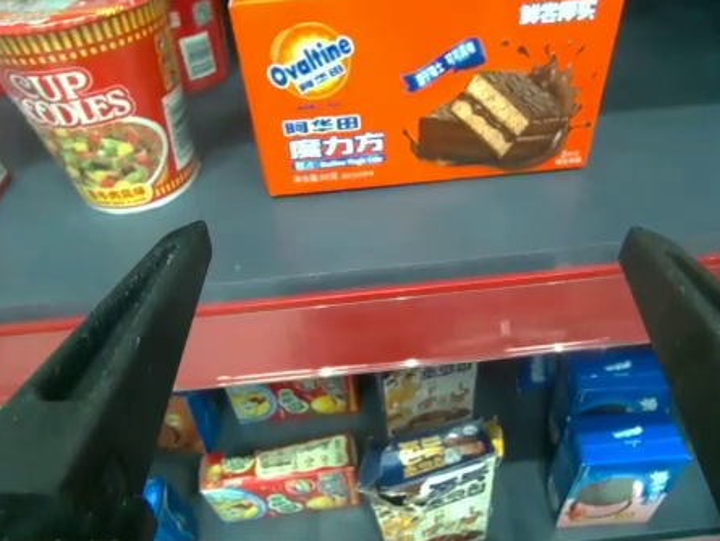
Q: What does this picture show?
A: A gripper's two dark fingers are in front of store-style shelves holding packaged foods, with a red strip along the shelf edge.
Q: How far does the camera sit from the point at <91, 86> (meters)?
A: roughly 0.238 m
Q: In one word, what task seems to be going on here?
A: Picking
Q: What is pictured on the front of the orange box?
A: It has a picture of a chocolate-coated layered cake with a splash of chocolate.
